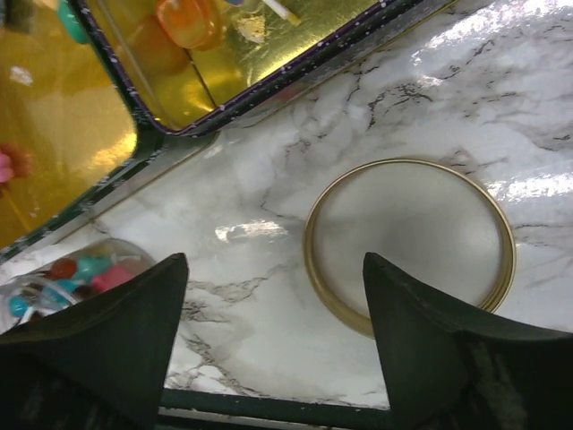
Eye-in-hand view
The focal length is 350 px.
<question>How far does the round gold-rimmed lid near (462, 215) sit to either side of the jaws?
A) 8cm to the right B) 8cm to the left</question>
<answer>A</answer>
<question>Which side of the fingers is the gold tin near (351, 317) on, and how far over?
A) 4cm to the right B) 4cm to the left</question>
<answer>A</answer>
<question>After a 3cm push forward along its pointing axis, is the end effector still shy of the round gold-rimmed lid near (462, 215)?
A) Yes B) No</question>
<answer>B</answer>
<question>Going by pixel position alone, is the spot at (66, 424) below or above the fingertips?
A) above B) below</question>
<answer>B</answer>
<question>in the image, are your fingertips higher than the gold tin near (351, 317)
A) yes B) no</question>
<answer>A</answer>
